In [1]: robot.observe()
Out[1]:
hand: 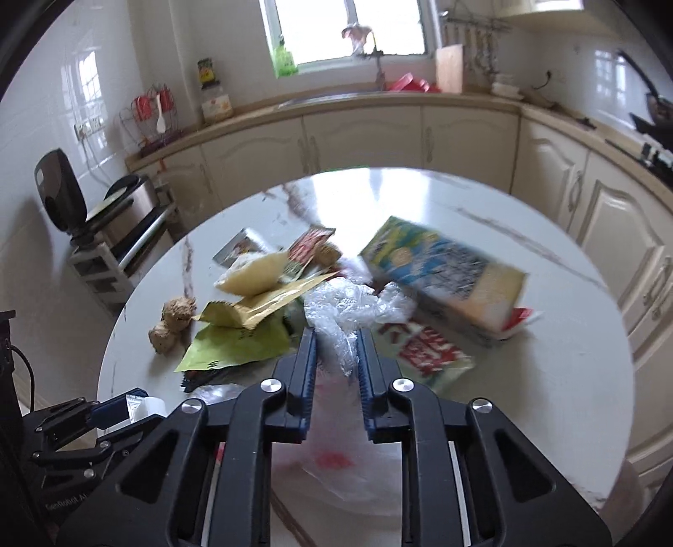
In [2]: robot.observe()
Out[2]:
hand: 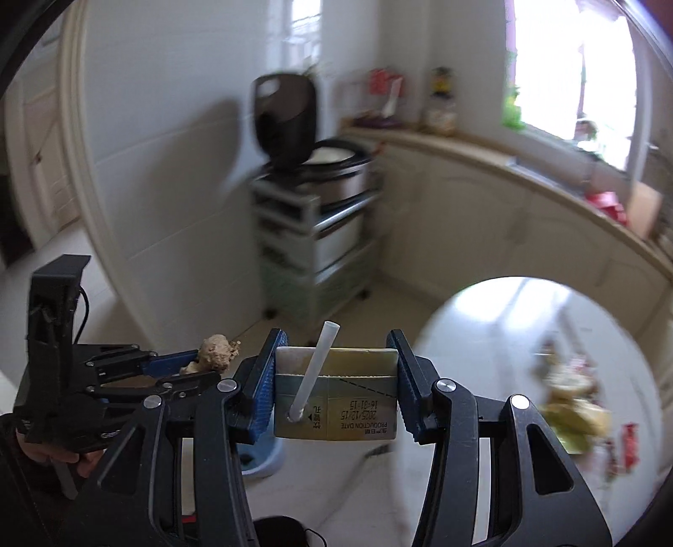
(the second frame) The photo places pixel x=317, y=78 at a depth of 82.6 cm.
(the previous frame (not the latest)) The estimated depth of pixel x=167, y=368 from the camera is 18.1 cm.
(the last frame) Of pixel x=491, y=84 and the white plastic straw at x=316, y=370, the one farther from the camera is pixel x=491, y=84.
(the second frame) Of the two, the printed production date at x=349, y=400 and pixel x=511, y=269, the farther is pixel x=511, y=269.
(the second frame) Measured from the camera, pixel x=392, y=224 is 113.0 cm away.
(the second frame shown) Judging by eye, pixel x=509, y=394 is 22.0 cm from the camera.
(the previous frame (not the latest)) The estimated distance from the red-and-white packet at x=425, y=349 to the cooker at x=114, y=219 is 87.7 cm.
